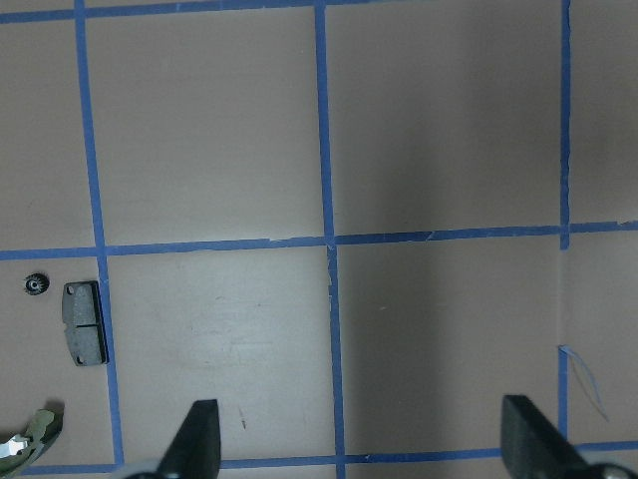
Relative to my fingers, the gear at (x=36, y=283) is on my left.
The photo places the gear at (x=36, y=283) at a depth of 484 mm.
